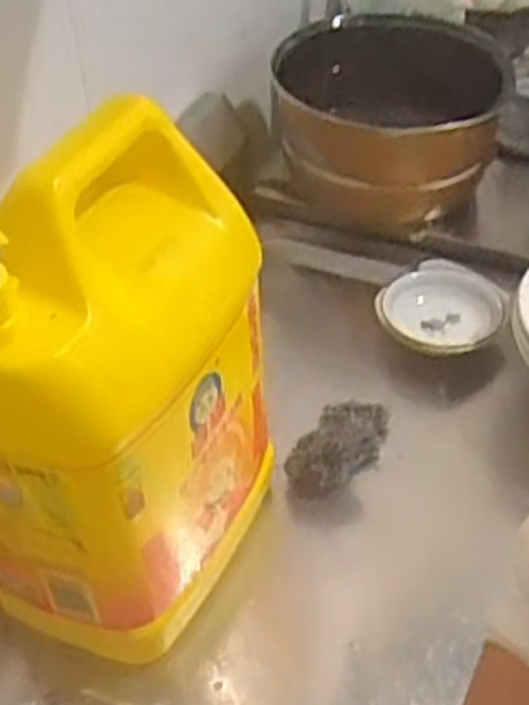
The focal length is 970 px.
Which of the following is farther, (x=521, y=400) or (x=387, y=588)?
(x=521, y=400)

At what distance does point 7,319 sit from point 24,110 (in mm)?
446

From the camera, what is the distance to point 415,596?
2.084 feet

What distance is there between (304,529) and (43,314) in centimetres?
30.5

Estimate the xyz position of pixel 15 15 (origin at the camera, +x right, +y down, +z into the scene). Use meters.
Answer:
(-0.168, -0.227, 0.689)

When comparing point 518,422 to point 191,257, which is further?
point 518,422

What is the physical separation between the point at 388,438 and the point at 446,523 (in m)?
0.07

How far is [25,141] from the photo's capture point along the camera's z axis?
34.28 inches

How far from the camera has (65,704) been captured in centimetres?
57.2

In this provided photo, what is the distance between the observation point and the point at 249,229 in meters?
0.53

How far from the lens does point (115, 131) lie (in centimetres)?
48.1

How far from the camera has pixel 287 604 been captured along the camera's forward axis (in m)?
0.63

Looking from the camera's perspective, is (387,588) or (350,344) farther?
(350,344)

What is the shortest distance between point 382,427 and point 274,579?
14.4 cm

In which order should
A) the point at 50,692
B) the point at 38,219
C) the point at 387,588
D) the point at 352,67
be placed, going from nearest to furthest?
the point at 38,219
the point at 50,692
the point at 387,588
the point at 352,67

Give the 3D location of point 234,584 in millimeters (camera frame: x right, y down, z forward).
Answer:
(-19, 150, 619)

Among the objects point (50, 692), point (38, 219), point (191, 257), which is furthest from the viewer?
point (50, 692)

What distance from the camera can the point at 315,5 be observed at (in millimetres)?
1027

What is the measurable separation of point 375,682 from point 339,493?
155 mm

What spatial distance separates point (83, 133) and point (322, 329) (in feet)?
1.14

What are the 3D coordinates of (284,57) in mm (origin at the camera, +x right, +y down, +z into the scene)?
(17, -243, 828)

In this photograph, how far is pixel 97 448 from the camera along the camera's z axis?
45.4 cm

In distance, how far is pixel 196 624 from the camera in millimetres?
591
